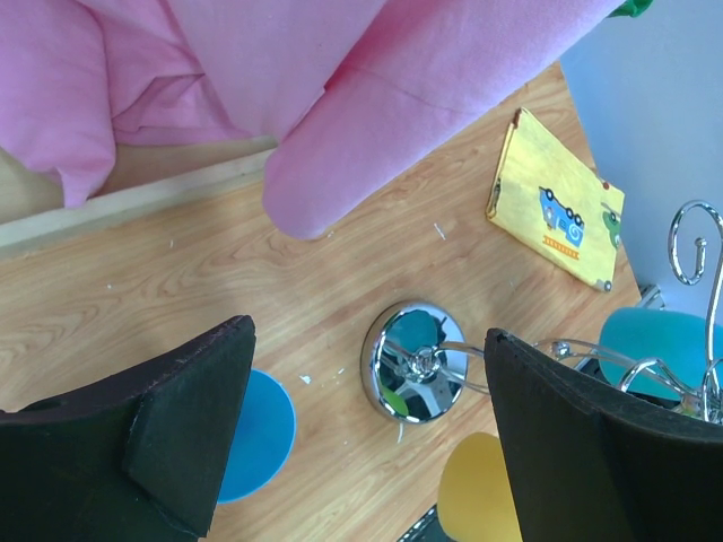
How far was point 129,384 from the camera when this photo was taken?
0.286ft

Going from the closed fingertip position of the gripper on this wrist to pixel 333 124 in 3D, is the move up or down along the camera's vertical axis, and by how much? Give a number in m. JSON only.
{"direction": "up", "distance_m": 0.099}

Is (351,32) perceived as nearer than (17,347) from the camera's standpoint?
Yes

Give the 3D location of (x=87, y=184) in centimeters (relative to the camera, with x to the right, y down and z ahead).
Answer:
(-21.2, -6.8, 32.9)

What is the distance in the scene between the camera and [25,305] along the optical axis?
13.89 inches

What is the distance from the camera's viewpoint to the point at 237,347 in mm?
133

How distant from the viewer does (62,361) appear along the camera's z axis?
36.3 cm

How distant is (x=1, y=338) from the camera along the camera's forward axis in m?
0.344

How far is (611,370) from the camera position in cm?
41.5

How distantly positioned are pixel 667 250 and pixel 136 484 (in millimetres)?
919

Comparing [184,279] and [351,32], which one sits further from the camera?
[184,279]

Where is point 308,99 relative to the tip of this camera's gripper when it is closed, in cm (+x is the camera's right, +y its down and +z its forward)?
(-3.4, -11.9, 10.4)

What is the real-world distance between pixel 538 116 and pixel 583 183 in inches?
5.25

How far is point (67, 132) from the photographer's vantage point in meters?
0.344

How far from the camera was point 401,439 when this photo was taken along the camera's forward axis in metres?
0.523

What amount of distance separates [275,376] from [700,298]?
775mm

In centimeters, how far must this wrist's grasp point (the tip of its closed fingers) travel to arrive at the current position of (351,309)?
35.4

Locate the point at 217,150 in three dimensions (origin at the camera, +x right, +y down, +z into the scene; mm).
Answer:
(-149, -123, 434)

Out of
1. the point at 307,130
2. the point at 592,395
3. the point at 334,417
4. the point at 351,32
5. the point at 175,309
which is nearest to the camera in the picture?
the point at 592,395

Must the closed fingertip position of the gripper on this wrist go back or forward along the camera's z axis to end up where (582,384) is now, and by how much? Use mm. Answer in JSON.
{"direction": "back", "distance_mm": 55}

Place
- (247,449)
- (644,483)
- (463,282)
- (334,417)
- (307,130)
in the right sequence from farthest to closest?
(463,282) → (334,417) → (247,449) → (307,130) → (644,483)

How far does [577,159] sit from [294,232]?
0.596 meters

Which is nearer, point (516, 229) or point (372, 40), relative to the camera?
point (372, 40)

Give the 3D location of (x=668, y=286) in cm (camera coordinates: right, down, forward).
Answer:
(56.5, 2.1, 82.3)

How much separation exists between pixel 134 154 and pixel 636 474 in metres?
0.439

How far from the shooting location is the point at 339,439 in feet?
1.587

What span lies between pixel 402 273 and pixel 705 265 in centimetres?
58.1
